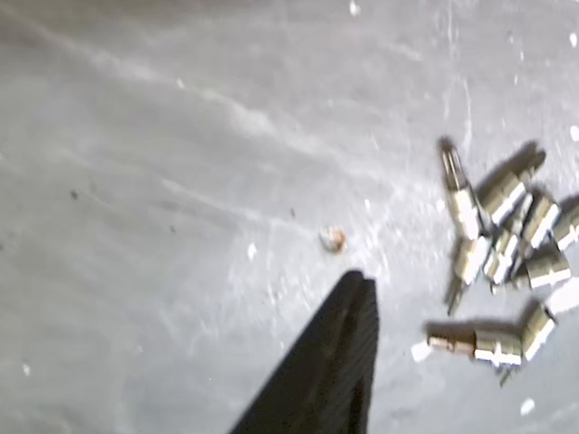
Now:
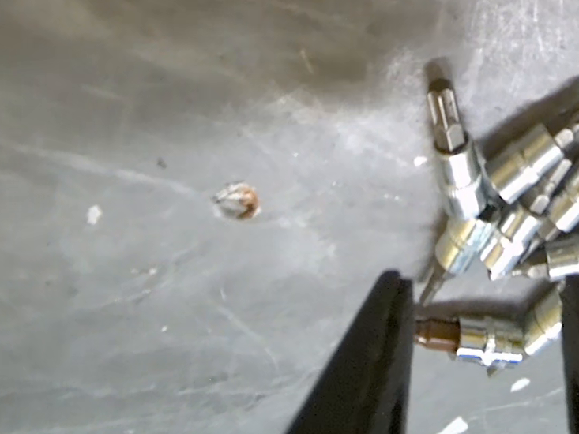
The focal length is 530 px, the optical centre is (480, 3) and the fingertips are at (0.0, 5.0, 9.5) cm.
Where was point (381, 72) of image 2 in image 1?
[414, 146]
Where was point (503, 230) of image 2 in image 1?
[497, 248]
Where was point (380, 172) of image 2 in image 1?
[415, 214]
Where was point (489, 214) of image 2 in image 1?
[485, 235]
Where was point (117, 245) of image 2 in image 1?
[262, 274]
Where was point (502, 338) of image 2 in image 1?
[506, 344]
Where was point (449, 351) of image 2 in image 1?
[469, 355]
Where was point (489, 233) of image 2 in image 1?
[487, 248]
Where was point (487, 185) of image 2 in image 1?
[482, 214]
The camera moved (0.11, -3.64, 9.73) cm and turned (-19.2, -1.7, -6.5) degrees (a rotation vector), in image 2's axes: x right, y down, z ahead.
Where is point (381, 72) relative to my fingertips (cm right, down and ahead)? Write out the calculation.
Same point in image 1: (414, 146)
Lens distortion: small, but non-square pixels can throw off triangulation
Depth by eye ≈ 12.0 cm
Right of the camera = (x - centre x) * depth / focal length = (381 - 480) * 12.0 / 530 = -2.2 cm
Down from the camera = (y - centre y) * depth / focal length = (72 - 3) * 12.0 / 530 = 1.6 cm
From the fingertips = (right, down, depth) - fingertips = (-2.2, 1.6, 12.0) - (0.0, 5.0, 9.5) = (-2.2, -3.4, 2.5) cm
Between the fingers? no
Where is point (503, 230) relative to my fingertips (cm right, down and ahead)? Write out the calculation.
Same point in image 1: (497, 248)
Lens distortion: small
With the camera's turn undone = (497, 248) rotated by (19.2, 1.7, 6.5) degrees = (495, 57)
Parallax in y = 57 - 230 = -173 px
Pixels from centre = 57 - 3 = 54 px
Depth = (focal length * move down - pixels from centre * move ahead) / parallax = (530 * (-3.64) - 54 * 9.73) / (-173) = (-1929.2 - 525.42) / (-173) = -2454.62 / (-173) = 14.2 cm
Right of the camera ≈ 0.6 cm
Down from the camera ≈ 5.7 cm
From the fingertips = (right, down, depth) - fingertips = (0.6, 5.7, 14.2) - (0.0, 5.0, 9.5) = (0.6, 0.7, 4.7) cm
Between the fingers? no
